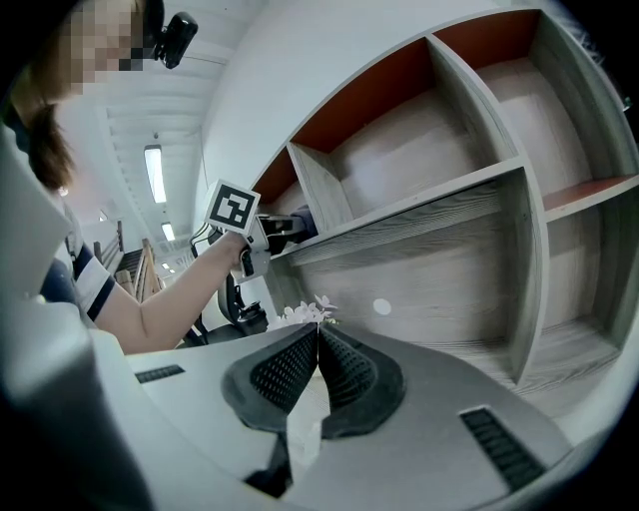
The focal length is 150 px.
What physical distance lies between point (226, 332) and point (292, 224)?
91.3 centimetres

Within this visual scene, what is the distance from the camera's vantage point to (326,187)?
311 mm

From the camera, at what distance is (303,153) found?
0.283 m

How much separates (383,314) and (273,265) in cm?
38.1

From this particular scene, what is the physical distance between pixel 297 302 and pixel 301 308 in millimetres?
162

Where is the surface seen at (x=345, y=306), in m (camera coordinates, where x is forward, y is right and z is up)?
(0.444, 0.077, -0.171)

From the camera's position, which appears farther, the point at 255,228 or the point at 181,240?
the point at 181,240

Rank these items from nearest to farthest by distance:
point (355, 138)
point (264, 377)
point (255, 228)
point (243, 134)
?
point (264, 377) < point (255, 228) < point (355, 138) < point (243, 134)

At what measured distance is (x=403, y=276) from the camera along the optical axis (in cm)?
31.1

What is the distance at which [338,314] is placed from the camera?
0.470 m

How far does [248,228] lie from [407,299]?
35.8 cm

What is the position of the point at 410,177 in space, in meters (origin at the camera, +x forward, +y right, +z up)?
(0.255, 0.178, 0.146)

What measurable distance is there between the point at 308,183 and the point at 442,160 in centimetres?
26.0

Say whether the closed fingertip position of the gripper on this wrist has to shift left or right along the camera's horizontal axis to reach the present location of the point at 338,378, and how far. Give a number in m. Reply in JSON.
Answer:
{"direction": "right", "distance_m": 0.019}

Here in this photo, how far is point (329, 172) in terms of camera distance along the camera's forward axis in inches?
13.18

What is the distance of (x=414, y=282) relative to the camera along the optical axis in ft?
0.974

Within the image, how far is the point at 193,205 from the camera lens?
218.6 centimetres

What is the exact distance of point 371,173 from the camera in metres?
0.303

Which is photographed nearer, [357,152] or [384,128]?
[384,128]

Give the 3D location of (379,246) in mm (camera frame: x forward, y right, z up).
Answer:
(330, 134, 11)

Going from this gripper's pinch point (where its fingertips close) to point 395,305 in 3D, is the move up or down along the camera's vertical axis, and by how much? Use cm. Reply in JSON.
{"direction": "down", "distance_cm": 8.2}

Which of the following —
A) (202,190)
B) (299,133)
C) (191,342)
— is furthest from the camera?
(202,190)

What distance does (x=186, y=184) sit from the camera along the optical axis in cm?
188.1

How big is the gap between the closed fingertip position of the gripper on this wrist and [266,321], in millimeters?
395

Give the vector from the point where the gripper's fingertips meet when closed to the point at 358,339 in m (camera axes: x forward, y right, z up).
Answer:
(-0.025, 0.030, 0.000)

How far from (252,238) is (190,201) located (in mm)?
3332

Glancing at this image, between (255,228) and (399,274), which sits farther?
(399,274)
